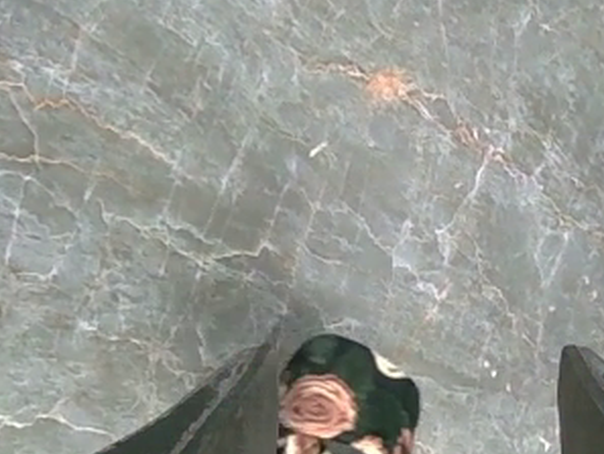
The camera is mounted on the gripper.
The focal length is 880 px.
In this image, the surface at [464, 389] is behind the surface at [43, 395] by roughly 4.3 inches.
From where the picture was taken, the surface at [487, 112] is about 13.4 inches away.
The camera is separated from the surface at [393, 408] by 11.5 inches.
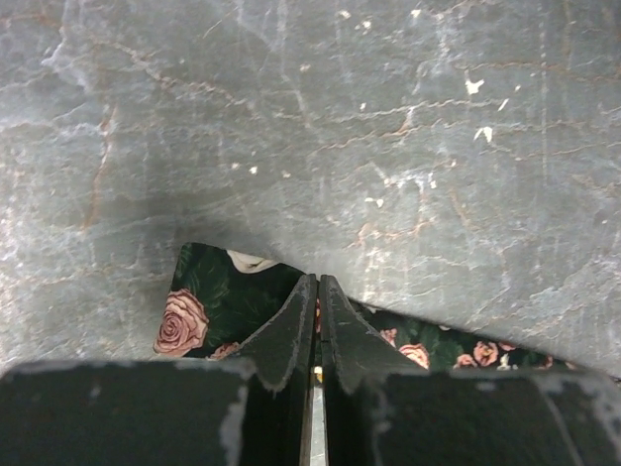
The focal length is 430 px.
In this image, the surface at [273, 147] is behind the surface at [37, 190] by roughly 1.2 inches.
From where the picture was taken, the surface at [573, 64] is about 9.2 inches away.
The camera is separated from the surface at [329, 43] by 6.7 inches.
